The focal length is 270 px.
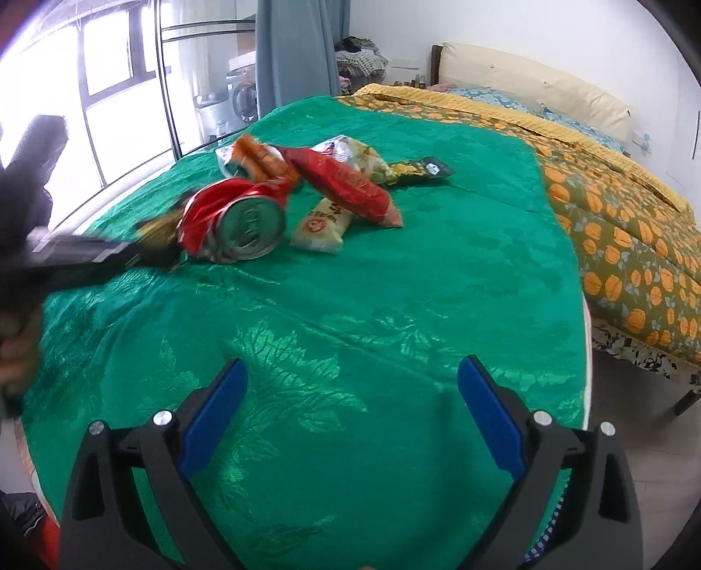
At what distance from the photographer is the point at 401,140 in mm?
433

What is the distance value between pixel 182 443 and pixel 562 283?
10.00 inches

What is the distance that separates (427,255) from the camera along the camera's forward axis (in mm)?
200

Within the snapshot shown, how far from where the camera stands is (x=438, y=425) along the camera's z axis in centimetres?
11.0

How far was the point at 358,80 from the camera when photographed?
177.4 cm

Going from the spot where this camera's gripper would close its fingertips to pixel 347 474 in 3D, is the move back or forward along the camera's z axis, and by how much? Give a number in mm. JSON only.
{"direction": "back", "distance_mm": 33}

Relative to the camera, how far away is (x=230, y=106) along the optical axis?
2.06 m

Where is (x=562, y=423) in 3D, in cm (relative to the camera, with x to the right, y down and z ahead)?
(11.0, 6.9, 9.3)

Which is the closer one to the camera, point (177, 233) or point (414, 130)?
point (177, 233)

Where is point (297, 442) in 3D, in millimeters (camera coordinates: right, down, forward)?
(-24, 69, 107)

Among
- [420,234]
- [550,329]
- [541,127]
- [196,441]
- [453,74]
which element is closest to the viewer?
[196,441]

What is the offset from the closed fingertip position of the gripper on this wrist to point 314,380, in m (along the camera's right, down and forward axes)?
(-0.019, 0.009, 0.000)

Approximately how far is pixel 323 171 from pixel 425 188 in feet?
0.51

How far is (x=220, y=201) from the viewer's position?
0.18m

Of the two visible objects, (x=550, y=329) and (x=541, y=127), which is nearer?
(x=550, y=329)

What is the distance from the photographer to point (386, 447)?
10.5cm

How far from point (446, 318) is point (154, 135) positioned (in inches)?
134.96

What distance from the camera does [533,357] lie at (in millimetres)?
129

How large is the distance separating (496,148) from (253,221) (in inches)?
19.04

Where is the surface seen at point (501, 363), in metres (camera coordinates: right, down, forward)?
(0.085, 0.041, 0.130)

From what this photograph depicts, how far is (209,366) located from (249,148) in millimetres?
215

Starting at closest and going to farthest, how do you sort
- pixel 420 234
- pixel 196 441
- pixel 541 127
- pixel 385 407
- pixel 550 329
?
pixel 196 441 → pixel 385 407 → pixel 550 329 → pixel 420 234 → pixel 541 127

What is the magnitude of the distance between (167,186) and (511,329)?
495 mm

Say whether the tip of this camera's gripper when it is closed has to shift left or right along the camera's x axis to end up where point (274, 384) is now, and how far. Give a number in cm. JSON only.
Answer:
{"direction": "left", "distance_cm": 4.0}

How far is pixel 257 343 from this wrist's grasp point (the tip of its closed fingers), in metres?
0.06

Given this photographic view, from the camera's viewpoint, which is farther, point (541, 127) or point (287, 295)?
point (541, 127)
